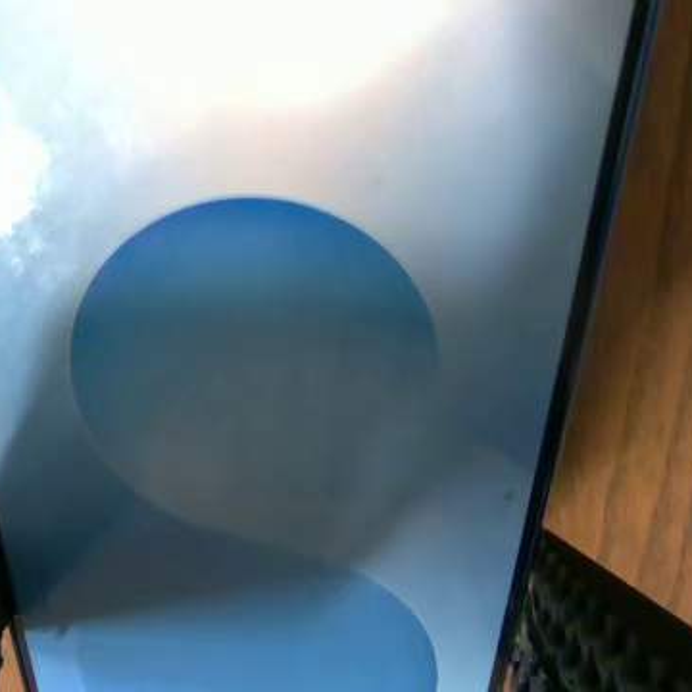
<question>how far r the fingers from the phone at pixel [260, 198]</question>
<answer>About 0.056 m</answer>
